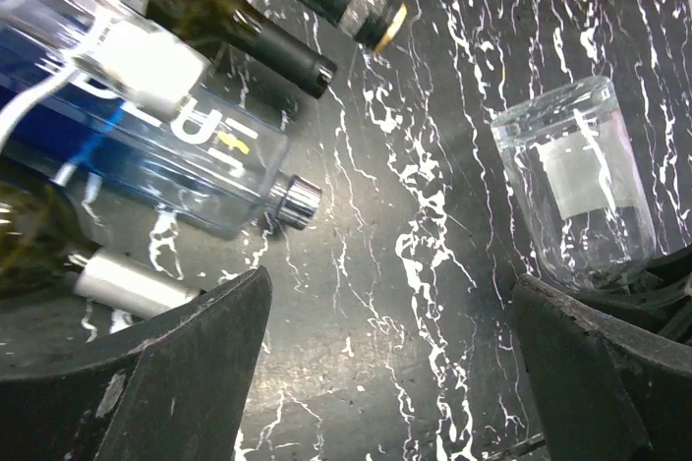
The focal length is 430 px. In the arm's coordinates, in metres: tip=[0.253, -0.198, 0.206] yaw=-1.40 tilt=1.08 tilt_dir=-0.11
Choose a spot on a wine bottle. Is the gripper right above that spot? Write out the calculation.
Wine bottle: at (42, 254)
Where the gripper would land: (272, 283)
Error right in the picture ≈ -0.129 m
Error up in the picture ≈ 0.014 m
Picture right, in the arm's axes = (cos(yaw), sin(yaw)) = (cos(-1.40), sin(-1.40)) = (0.170, -0.985)
Picture up, in the arm's axes = (-sin(yaw), cos(yaw)) = (0.985, 0.170)
Move = error right * picture right + error up * picture up = -0.129 * (0.170, -0.985) + 0.014 * (0.985, 0.170) = (-0.008, 0.129) m
New position = tip + move = (0.253, -0.198) + (-0.008, 0.129) = (0.245, -0.069) m
Distance to move = sqrt((-0.008)^2 + 0.129^2) = 0.129 m
Lined up (within 0.02 m)? 0.129 >= 0.02, so no
